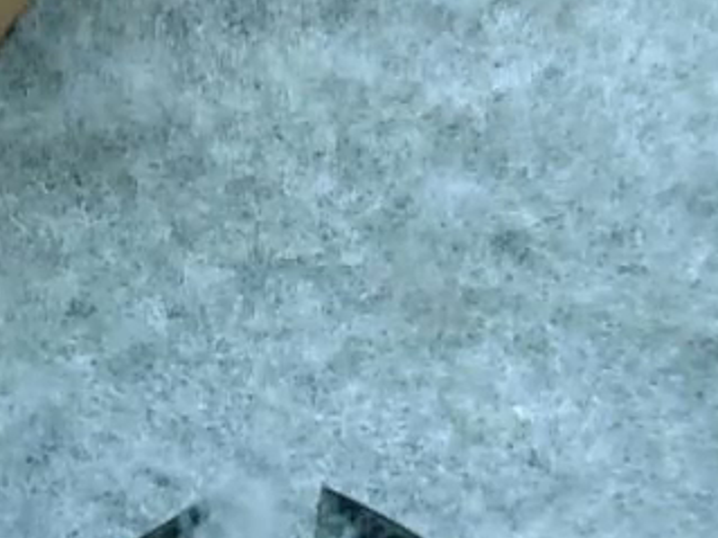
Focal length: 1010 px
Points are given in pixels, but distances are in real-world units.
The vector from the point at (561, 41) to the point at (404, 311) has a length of four centimetres.
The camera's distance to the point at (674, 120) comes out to fourteen centimetres.
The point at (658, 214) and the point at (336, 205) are four centimetres apart.
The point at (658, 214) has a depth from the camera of fourteen centimetres.
